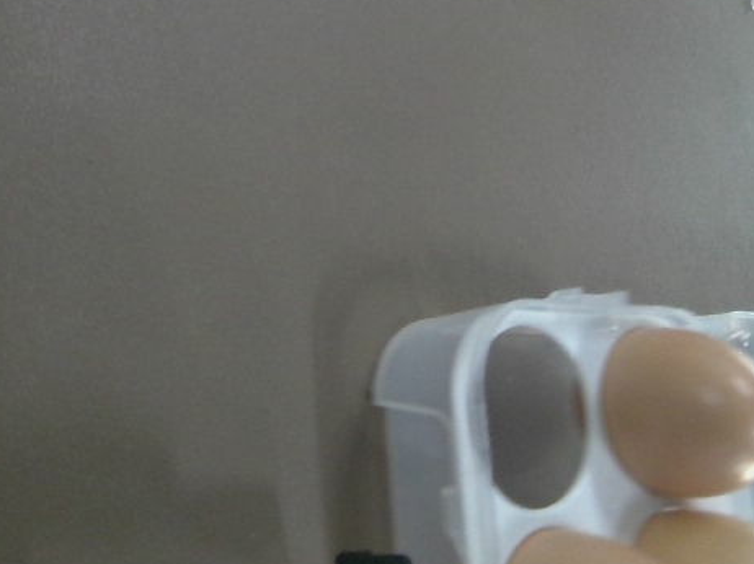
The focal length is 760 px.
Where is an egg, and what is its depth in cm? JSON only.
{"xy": [696, 424], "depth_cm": 17.6}
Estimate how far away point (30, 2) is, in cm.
16.1
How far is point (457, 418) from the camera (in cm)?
16.3
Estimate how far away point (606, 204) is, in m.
0.279
